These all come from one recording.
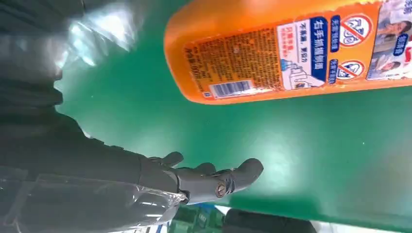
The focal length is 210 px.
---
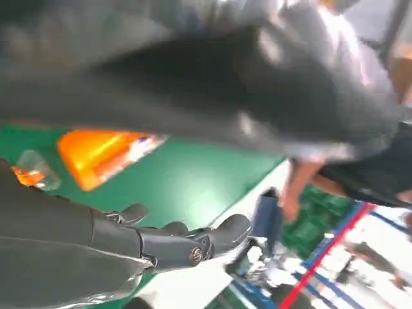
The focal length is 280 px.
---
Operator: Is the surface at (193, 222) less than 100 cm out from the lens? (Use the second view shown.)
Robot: yes
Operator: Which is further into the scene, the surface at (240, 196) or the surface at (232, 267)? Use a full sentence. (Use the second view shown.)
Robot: For the surface at (240, 196) versus the surface at (232, 267), the deeper object is the surface at (232, 267).
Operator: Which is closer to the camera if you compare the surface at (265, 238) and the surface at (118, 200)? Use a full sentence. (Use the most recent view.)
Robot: Comparing the surface at (265, 238) and the surface at (118, 200), the smaller distance from the camera belongs to the surface at (118, 200).
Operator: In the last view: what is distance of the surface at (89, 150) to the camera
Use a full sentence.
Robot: The picture puts the surface at (89, 150) at a depth of 34.9 cm.
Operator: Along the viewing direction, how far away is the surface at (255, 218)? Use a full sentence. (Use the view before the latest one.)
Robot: From where the picture was taken, the surface at (255, 218) is about 59.8 cm away.
